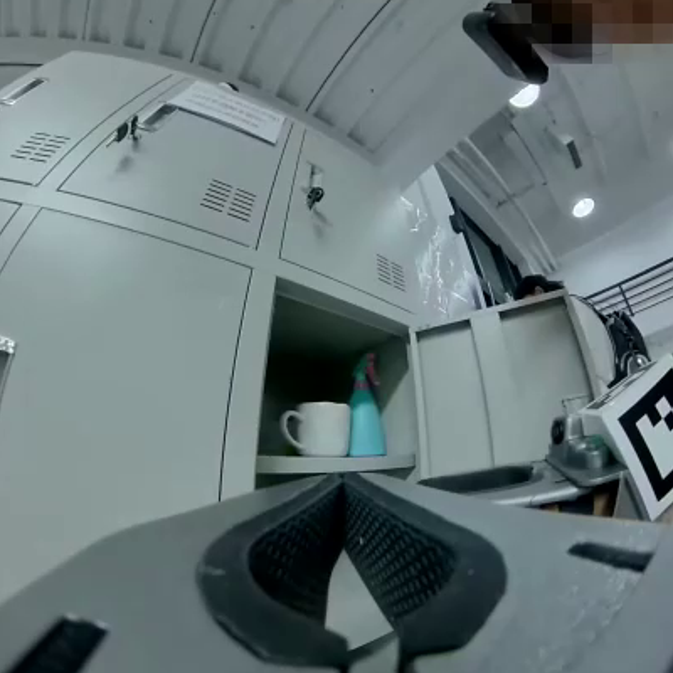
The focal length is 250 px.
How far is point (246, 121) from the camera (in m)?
0.370
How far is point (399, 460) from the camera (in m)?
0.393
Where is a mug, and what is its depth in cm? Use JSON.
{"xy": [323, 421], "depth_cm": 40.7}
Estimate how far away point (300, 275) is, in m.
0.327
